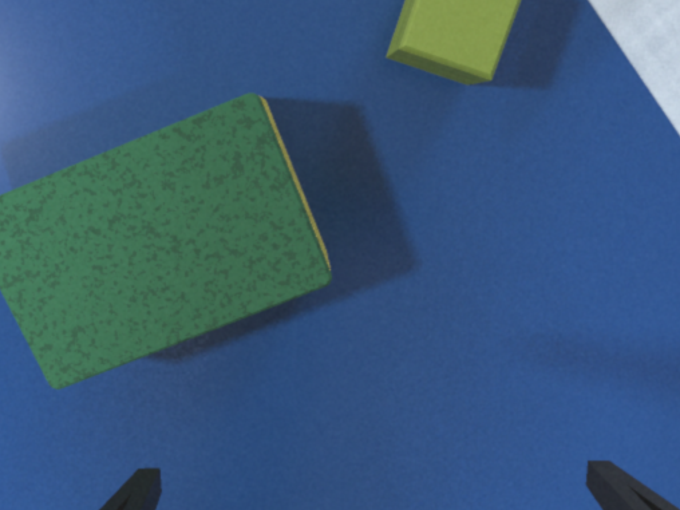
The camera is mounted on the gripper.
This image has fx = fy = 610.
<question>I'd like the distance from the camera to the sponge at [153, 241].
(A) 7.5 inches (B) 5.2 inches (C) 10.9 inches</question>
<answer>(A)</answer>
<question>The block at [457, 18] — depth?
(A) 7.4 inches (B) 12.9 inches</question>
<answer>(A)</answer>
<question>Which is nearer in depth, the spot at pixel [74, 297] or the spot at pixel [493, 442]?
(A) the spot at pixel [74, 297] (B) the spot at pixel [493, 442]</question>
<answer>(A)</answer>
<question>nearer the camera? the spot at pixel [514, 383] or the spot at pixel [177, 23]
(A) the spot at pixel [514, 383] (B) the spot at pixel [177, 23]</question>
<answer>(B)</answer>
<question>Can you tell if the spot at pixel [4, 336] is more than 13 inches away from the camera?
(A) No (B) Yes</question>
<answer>(A)</answer>
